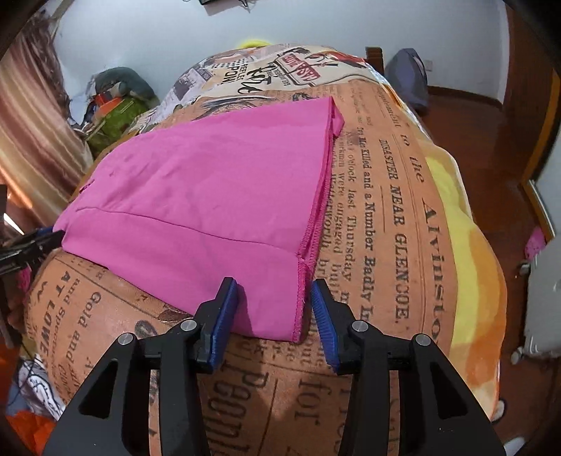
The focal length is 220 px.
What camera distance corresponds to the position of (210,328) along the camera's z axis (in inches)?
2.95

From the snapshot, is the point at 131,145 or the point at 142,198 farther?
the point at 131,145

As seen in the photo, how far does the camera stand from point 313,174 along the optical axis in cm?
17.3

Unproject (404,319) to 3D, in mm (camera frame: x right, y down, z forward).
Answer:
(78, 52, 105)

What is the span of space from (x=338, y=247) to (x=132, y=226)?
14.9cm

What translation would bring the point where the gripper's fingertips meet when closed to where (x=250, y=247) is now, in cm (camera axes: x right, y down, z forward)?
(-1.5, -2.8, 0.2)

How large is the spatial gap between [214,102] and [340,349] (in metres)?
0.383

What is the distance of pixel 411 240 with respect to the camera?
132mm

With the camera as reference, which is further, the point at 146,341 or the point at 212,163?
the point at 212,163

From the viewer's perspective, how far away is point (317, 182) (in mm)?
166

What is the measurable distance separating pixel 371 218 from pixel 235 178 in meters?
0.113

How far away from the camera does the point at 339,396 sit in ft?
0.276

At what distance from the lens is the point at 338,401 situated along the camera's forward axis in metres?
0.082

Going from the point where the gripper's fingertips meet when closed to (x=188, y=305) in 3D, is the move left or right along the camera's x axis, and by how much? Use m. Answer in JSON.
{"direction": "left", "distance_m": 0.046}

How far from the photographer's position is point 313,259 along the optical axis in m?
0.133

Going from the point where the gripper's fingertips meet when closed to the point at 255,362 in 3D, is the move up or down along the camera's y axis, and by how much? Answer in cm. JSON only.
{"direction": "down", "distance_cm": 2.9}

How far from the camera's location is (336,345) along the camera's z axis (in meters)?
0.069

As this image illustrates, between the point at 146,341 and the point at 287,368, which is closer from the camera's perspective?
the point at 146,341

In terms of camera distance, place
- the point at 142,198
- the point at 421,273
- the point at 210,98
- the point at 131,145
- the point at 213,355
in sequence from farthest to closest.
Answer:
the point at 210,98, the point at 131,145, the point at 142,198, the point at 421,273, the point at 213,355

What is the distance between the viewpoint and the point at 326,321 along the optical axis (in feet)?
0.277

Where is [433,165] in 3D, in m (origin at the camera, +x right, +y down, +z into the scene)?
(0.171, -0.072, 0.178)

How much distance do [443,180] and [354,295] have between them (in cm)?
16.4

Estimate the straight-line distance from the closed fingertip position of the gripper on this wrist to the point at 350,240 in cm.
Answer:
6.2

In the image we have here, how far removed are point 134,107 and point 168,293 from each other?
191.8 cm

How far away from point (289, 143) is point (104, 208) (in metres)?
0.191

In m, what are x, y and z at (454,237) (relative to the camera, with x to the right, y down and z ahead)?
(0.143, 0.004, 0.126)

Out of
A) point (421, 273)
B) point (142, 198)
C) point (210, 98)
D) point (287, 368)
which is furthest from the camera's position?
point (210, 98)
